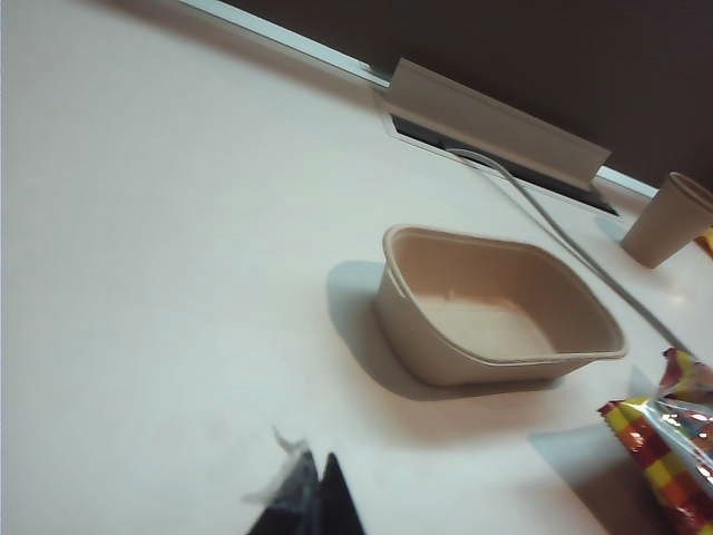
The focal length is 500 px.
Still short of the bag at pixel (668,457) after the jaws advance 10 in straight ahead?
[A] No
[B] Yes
[A]
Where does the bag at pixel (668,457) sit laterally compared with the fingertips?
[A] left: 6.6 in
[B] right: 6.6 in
[B]
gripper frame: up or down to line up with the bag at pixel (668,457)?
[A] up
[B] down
[B]
